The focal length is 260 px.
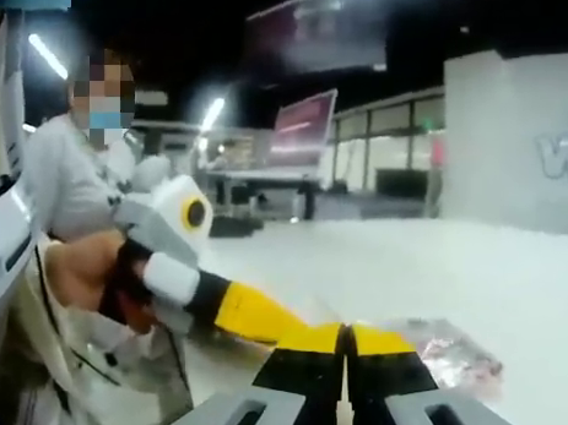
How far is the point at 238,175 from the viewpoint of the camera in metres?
0.61

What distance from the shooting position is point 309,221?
81.8cm

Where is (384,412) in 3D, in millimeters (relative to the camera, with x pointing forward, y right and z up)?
(51, 23, -54)

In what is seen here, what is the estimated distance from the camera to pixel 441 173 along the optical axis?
8.071 feet

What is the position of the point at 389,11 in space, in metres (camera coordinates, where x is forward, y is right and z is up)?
(0.529, 0.266, 0.576)

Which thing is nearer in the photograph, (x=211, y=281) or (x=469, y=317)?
(x=211, y=281)

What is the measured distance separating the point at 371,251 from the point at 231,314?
385 mm

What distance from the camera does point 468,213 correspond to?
2165mm

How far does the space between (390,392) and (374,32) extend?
2.533 feet

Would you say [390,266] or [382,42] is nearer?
[390,266]

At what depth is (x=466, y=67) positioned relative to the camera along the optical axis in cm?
202.2

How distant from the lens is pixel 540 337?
0.395 feet

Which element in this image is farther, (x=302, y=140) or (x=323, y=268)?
(x=302, y=140)

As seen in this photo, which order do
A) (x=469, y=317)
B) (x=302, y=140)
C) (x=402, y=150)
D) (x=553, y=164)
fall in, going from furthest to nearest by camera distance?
(x=402, y=150) > (x=553, y=164) > (x=302, y=140) > (x=469, y=317)

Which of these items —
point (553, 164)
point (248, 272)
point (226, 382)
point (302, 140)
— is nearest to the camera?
point (226, 382)

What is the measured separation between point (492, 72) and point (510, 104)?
44.0 cm

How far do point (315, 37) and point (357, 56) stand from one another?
178mm

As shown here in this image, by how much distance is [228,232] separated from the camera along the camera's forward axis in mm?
517

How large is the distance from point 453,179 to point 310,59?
2356 mm

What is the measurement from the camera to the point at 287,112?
906 mm

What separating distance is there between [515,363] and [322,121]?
0.70 m

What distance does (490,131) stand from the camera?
1.89 metres

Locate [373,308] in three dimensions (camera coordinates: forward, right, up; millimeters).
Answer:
(235, 85, -96)
